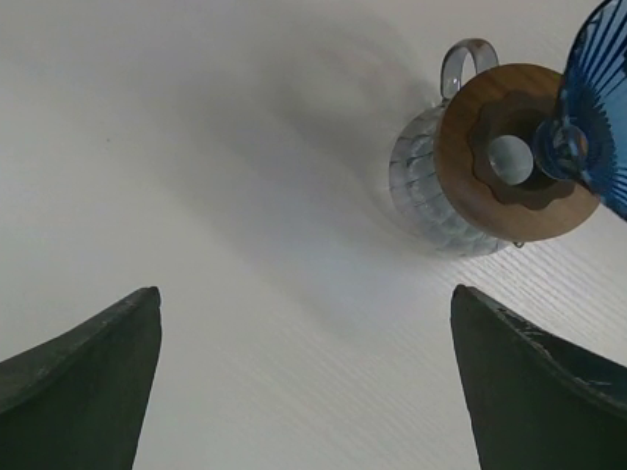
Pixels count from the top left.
Q: Please report the distance between the lens and the spot at pixel (439, 247). Tell me briefly.
A: About 39.6 cm from the camera.
Q: Between the spot at pixel (579, 19) and the spot at pixel (78, 260), which is further from where the shot was taken? Tell me briefly.
A: It would be the spot at pixel (579, 19).
Q: please estimate depth for the spot at pixel (356, 420)
Tell me briefly.
A: 38.9 cm or so.
Q: Straight-line distance, the spot at pixel (102, 112) to the spot at pixel (267, 237)? Tell me briefly.
A: Just about 14.6 cm.
